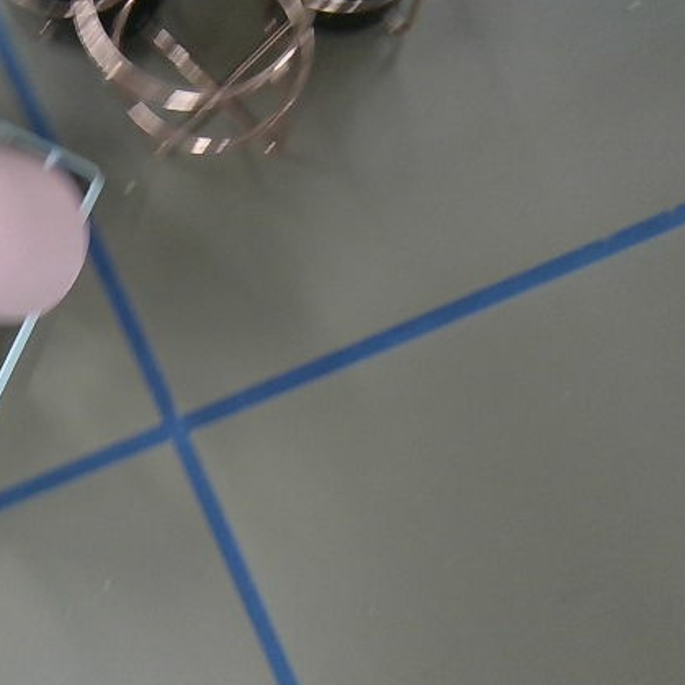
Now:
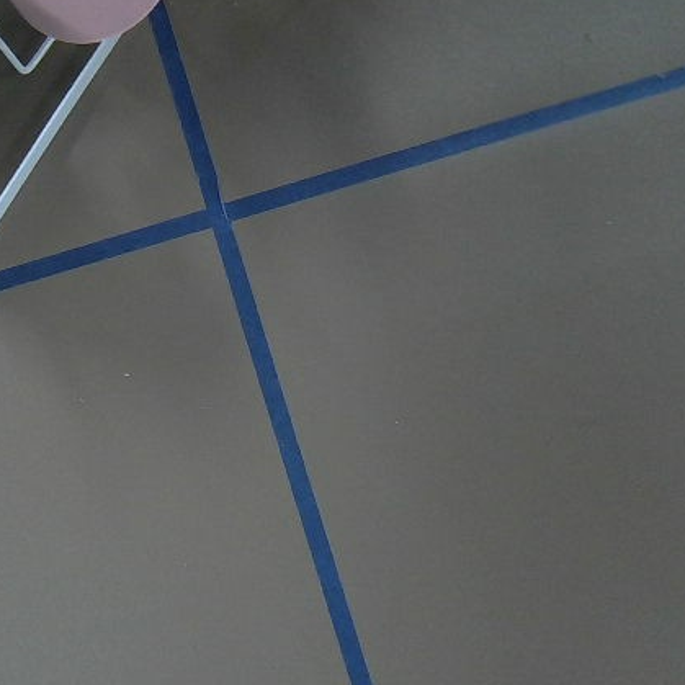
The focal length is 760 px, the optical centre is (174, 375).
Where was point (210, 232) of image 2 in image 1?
[169, 445]
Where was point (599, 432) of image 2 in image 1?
[570, 603]
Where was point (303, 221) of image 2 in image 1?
[256, 425]
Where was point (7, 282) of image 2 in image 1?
out of view
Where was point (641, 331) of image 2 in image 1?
[605, 500]
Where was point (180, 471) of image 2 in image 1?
[166, 672]
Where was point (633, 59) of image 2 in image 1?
[573, 227]
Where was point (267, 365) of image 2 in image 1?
[236, 566]
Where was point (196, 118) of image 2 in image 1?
[144, 337]
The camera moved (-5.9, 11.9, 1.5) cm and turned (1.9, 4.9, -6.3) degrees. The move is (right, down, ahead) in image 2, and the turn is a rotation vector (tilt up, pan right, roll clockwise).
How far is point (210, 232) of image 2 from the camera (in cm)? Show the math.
Match in image 1: (169, 445)
Lens distortion: small
Without the rotation = (169, 445) rotated by (-1.9, -4.9, 6.3) degrees = (95, 466)
Parallax in y = 466 − 232 = 234 px
Pixels from centre = 466 − 375 = 91 px
Depth = (focal length × move down − pixels from centre × move ahead) ÷ parallax = (760 × 11.9 − 91 × 1.5) ÷ 234 = (9044 − 136.5) ÷ 234 = 8907.5 ÷ 234 = 38.1 cm
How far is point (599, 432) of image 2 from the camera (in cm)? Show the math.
Match in image 1: (570, 603)
Lens distortion: small
Without the rotation = (570, 603) rotated by (-1.9, -4.9, 6.3) degrees = (467, 659)
Parallax in y = 659 − 432 = 227 px
Pixels from centre = 659 − 375 = 284 px
Depth = (focal length × move down − pixels from centre × move ahead) ÷ parallax = (760 × 11.9 − 284 × 1.5) ÷ 227 = (9044 − 426) ÷ 227 = 8618 ÷ 227 = 38.0 cm
